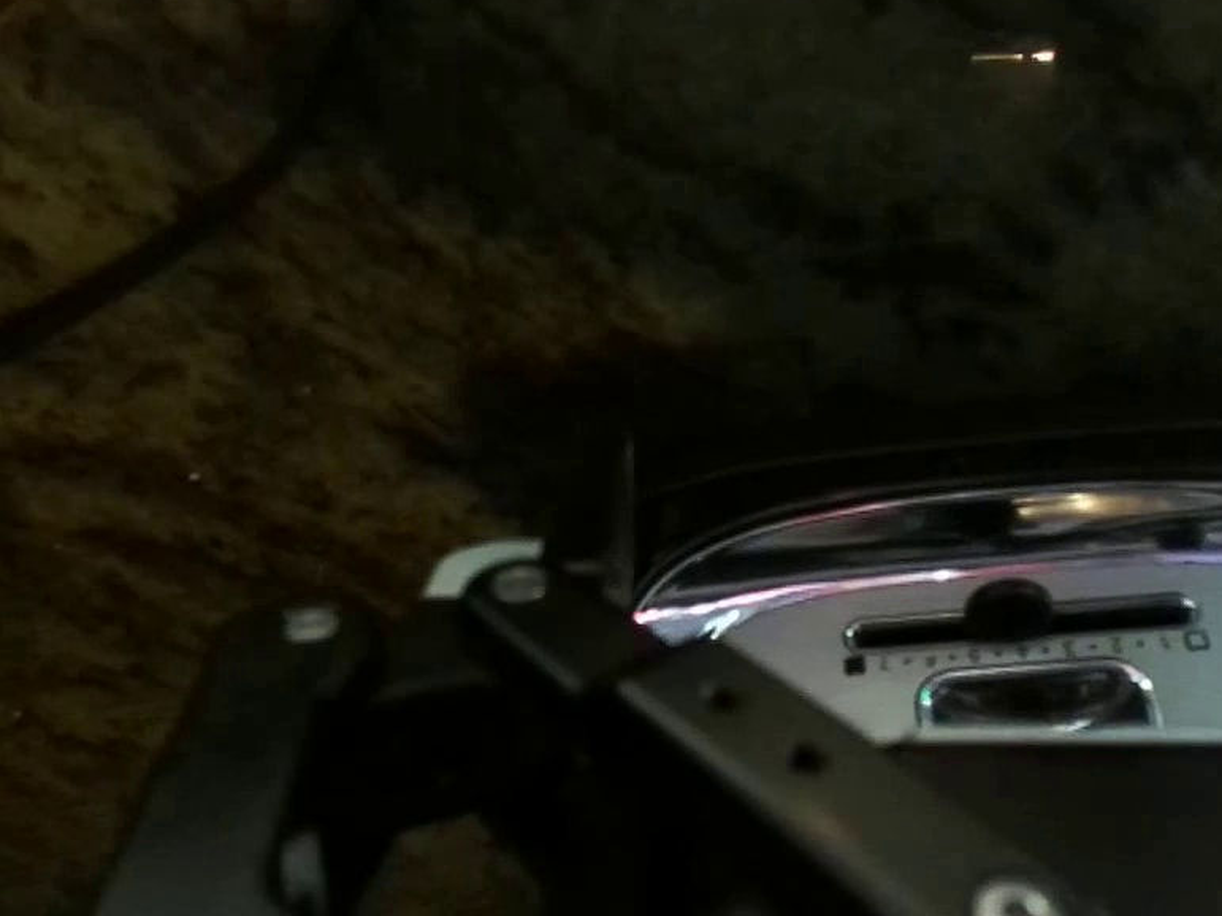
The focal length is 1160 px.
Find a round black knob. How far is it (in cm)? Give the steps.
Location: (1008, 612)
Edge pixels: (964, 610), (1051, 610)
Size in pixels = 1051 - 964 = 87 px
Physical size ~ 1.4 cm
Distance from the camera = focal length * physical size / size in pixels = 1160 * 1.4 / 87 = 18.7 cm
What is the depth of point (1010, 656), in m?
0.185
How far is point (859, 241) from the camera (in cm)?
20.8
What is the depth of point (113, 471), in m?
0.249
